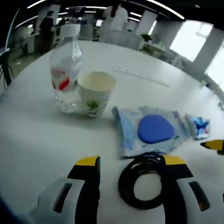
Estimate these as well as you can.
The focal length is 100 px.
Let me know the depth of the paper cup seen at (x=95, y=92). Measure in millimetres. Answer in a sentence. The camera sees the paper cup seen at (x=95, y=92) at a depth of 158 millimetres.
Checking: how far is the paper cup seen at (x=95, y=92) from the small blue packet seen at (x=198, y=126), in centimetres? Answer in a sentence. Measured point to point, the paper cup seen at (x=95, y=92) and the small blue packet seen at (x=198, y=126) are 34.8 centimetres apart.
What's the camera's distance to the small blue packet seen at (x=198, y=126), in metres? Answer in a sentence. Seen from the camera, the small blue packet seen at (x=198, y=126) lies at a depth of 0.247 metres.
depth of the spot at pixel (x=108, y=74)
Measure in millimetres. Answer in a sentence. In camera coordinates, the spot at pixel (x=108, y=74) has a depth of 197 millimetres.
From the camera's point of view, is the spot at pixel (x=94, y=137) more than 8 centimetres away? Yes
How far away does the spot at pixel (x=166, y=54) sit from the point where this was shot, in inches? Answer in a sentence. In camera coordinates, the spot at pixel (x=166, y=54) has a depth of 92.3 inches.
